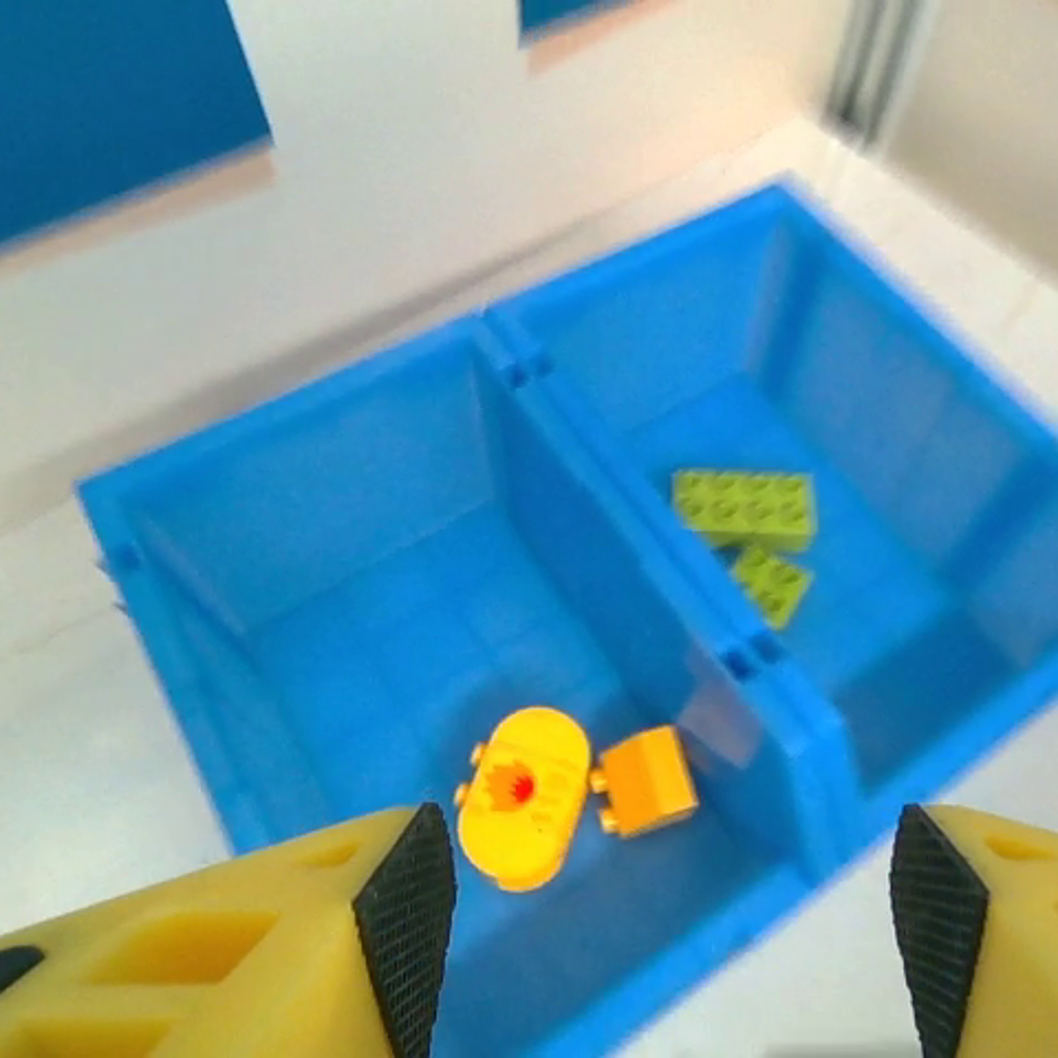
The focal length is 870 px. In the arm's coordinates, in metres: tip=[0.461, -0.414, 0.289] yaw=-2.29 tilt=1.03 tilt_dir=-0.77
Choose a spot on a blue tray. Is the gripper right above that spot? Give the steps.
Blue tray: pixel (428, 545)
Spot straight below the gripper: (618, 1009)
Offset right in the image ≈ -0.090 m
Offset up in the image ≈ 0.191 m
Image right, in the arm's axes = (cos(yaw), sin(yaw)) = (cos(-2.29), sin(-2.29)) = (-0.659, -0.752)
Image up, in the arm's axes = (-sin(yaw), cos(yaw)) = (0.752, -0.659)
Move = offset right × image right + offset up × image up = -0.090 × (-0.659, -0.752) + 0.191 × (0.752, -0.659) = (0.203, -0.058) m
Goal = tip + move = (0.461, -0.414) + (0.203, -0.058) = (0.664, -0.472) m
Distance to move = √(0.203² + (-0.058)²) = 0.211 m
Lined up (within 0.02 m)? 0.211 ≥ 0.02, so no
